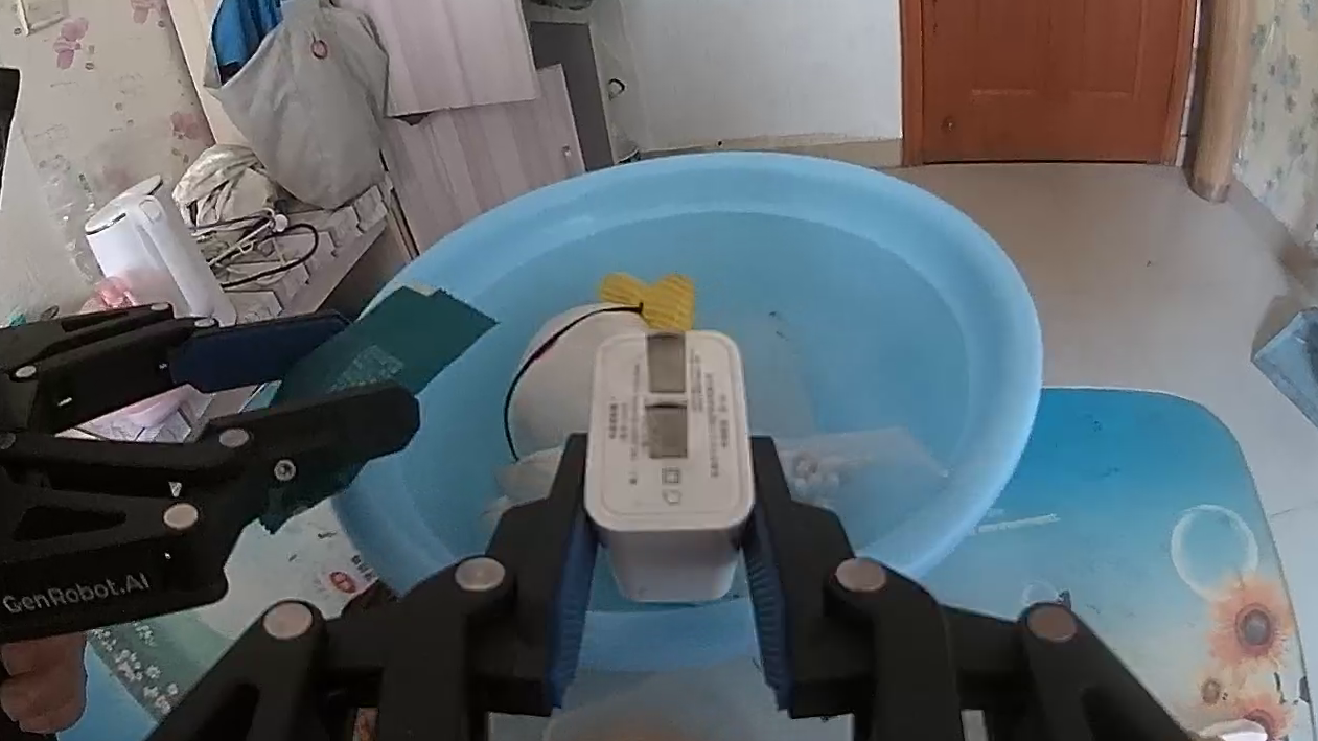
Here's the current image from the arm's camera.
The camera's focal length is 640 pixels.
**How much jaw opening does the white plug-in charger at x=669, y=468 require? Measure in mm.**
27 mm

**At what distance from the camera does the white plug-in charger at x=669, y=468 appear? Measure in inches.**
3.9 in

